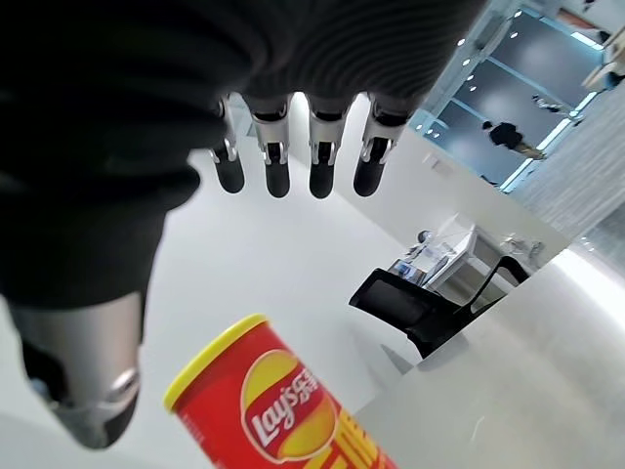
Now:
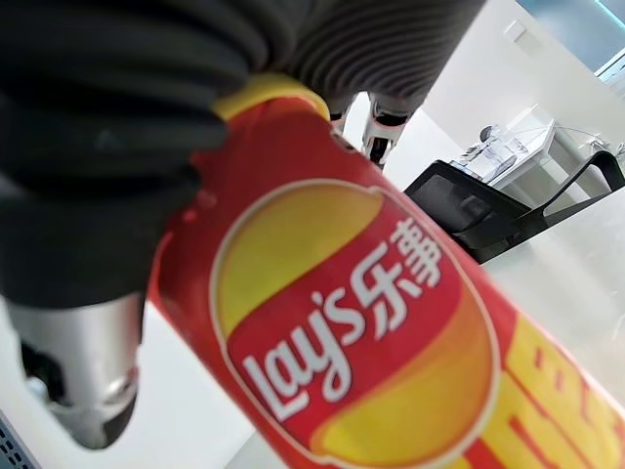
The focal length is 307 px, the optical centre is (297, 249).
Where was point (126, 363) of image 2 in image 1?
on the gripper
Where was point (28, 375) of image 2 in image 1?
on the gripper
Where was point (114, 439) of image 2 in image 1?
on the gripper
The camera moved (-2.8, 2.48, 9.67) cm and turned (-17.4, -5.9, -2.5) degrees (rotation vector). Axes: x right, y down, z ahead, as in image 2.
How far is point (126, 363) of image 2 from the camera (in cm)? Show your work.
Same point in image 1: it moves with the camera, so can't triangulate
Depth ≈ 6.8 cm
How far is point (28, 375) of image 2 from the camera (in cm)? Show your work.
Same point in image 1: it moves with the camera, so can't triangulate
Depth ≈ 6.3 cm
